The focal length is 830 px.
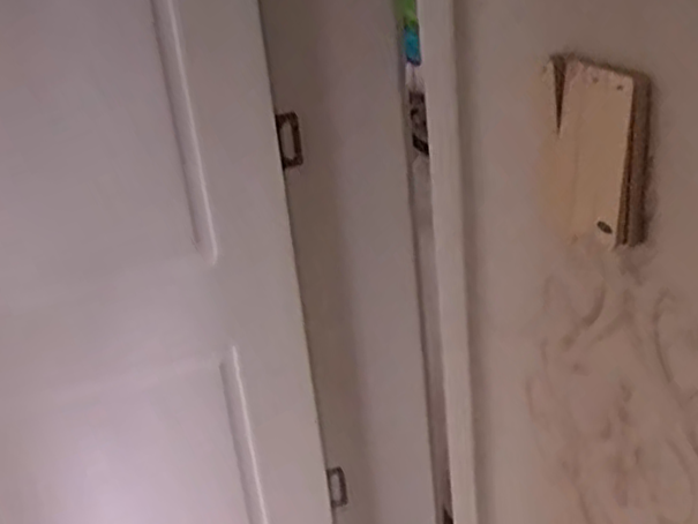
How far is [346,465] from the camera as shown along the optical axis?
6.003ft

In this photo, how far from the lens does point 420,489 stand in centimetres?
186.1

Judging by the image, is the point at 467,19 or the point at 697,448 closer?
the point at 697,448

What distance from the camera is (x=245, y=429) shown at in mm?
1719

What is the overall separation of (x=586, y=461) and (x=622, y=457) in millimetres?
49

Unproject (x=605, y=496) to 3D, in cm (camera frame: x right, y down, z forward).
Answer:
(16.3, 15.0, 52.9)

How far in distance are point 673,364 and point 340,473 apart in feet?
4.857

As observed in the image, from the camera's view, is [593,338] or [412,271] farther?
[412,271]

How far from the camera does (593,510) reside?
554 mm

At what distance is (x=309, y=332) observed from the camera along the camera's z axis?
1677 millimetres

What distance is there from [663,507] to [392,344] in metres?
1.271

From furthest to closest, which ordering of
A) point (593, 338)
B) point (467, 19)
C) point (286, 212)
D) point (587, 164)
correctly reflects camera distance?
point (286, 212) → point (467, 19) → point (593, 338) → point (587, 164)

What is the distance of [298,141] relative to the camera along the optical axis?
1378 millimetres

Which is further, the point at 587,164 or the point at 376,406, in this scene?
the point at 376,406

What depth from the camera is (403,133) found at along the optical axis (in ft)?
4.741

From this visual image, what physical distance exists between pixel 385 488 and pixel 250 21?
1157 millimetres

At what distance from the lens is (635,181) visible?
0.415m

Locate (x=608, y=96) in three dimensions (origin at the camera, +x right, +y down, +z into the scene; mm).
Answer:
(129, -82, 412)

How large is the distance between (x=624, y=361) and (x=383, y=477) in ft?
4.713

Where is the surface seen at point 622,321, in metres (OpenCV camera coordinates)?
(0.154, 0.033, 0.466)

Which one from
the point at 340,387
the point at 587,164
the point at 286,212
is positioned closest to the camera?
the point at 587,164

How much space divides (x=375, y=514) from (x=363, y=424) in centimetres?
22.9

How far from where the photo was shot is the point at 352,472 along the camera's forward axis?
1.843 metres
